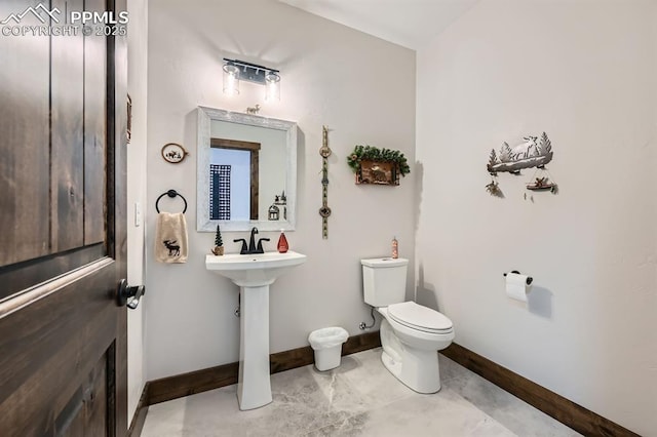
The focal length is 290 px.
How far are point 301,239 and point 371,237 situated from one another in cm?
67

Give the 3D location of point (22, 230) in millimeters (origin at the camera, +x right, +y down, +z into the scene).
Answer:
(-420, 16, 393)

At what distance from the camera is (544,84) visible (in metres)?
1.78

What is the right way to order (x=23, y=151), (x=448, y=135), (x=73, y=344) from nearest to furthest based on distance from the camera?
(x=23, y=151), (x=73, y=344), (x=448, y=135)

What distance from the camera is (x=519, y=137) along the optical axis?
192 cm

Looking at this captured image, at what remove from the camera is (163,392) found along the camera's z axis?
5.89 ft

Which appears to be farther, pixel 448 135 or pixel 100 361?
pixel 448 135

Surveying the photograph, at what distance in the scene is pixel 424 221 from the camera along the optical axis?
2.67m

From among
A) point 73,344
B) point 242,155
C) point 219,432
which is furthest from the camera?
point 242,155

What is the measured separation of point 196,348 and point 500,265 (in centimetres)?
217

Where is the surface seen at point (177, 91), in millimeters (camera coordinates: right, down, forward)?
(-981, -821, 1855)

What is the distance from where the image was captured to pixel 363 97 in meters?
2.51

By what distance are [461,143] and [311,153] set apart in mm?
1214

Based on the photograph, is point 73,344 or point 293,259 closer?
point 73,344

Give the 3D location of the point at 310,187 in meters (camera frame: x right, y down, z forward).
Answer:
(-0.14, -0.25, 2.29)

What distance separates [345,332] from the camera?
2.26 metres

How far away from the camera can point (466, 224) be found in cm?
228

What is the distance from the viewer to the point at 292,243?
2.21m

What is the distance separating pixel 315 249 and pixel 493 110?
1.68 meters

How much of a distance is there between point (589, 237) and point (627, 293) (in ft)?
1.03

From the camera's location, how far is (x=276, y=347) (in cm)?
216

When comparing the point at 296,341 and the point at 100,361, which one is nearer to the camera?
the point at 100,361

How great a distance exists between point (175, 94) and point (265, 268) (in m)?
1.26
